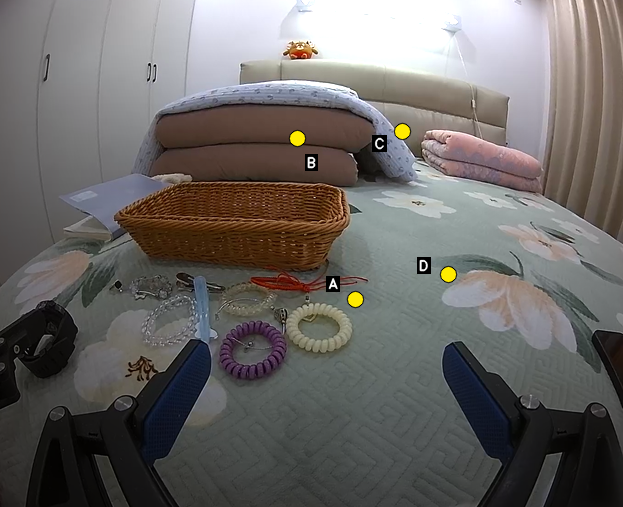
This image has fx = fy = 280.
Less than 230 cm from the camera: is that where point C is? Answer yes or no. yes
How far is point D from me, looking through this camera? around 31.6 cm
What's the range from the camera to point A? around 27.0 cm
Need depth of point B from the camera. around 71.8 cm
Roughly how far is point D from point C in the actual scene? around 156.8 cm
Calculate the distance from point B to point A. around 57.7 cm
